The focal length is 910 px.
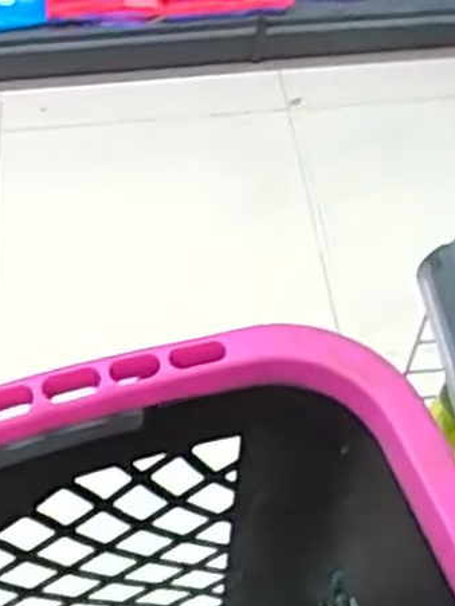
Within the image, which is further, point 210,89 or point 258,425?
point 210,89

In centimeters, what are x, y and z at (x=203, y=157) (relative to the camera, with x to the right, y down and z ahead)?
(-5.4, -31.4, 194.8)

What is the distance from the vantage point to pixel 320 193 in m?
2.03

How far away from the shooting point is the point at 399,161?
1984mm

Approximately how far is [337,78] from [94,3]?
0.56m

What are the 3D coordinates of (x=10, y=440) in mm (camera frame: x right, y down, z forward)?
(-107, 67, 442)

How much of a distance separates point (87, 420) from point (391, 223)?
1698mm

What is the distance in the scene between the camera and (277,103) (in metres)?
1.96

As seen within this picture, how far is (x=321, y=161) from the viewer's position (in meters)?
1.98

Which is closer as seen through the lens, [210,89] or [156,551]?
[156,551]

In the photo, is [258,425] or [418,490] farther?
[258,425]

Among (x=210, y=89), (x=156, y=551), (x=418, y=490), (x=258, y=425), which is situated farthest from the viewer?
(x=210, y=89)

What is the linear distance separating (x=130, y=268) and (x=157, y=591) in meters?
1.47

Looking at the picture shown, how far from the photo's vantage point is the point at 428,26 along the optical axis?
190.3 cm

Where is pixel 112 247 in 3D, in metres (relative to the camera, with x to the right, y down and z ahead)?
(-0.264, -0.127, 2.047)

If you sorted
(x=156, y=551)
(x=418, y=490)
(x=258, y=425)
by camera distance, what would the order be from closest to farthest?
(x=418, y=490) < (x=258, y=425) < (x=156, y=551)

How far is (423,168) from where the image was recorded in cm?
199.7

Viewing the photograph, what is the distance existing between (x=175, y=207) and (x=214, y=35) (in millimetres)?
387

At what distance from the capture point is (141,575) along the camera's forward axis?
0.62 metres

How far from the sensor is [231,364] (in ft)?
1.48

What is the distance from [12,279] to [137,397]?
5.372 ft

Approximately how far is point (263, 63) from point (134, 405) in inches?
62.49

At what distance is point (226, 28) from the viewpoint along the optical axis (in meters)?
1.83
